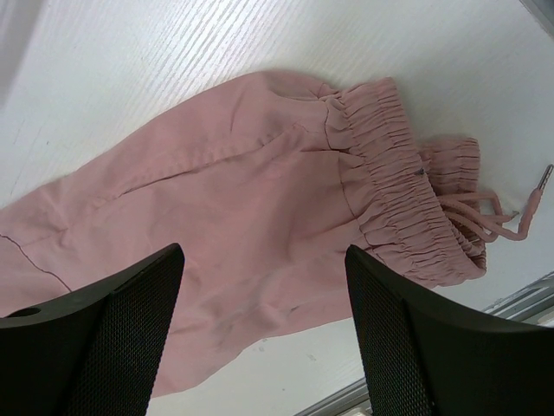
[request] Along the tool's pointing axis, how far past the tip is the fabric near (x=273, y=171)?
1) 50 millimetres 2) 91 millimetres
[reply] 2
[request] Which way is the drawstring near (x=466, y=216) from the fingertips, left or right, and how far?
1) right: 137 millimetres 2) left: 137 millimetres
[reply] 1
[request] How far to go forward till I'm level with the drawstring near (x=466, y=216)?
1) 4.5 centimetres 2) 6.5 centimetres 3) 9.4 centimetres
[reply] 2
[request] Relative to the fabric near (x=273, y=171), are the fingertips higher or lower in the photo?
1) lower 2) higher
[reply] 1
